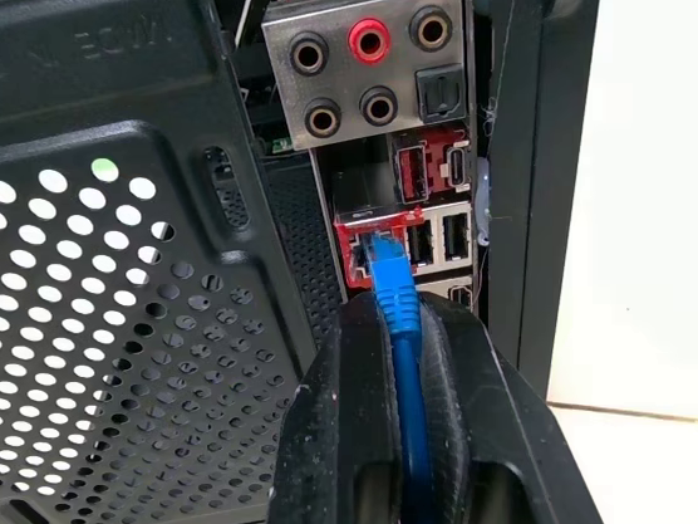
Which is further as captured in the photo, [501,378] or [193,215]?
[193,215]

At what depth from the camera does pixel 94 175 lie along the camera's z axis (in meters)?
0.099

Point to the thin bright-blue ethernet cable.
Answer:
(399, 319)

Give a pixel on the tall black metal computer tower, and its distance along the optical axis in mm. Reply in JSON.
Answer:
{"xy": [112, 289], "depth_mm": 113}

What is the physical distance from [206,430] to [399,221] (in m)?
0.088

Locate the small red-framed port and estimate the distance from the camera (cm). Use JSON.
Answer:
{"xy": [364, 248], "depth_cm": 11.9}

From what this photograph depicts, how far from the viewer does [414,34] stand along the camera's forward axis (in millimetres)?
94

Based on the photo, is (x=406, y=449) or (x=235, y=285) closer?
(x=406, y=449)

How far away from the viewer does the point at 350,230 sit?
11.9cm

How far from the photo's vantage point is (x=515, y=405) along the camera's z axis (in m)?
0.064

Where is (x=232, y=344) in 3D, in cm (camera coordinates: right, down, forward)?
(-3.1, 2.2, 13.0)

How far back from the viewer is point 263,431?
0.505 feet

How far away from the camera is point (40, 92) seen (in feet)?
0.290

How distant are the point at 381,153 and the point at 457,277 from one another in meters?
0.038

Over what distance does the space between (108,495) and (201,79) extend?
0.141 m

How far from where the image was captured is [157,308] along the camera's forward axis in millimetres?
121

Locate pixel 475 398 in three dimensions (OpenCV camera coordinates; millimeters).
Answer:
(16, 18, 64)

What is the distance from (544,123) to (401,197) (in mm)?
35

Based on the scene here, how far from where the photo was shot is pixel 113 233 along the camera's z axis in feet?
0.350

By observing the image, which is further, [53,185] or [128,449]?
[128,449]
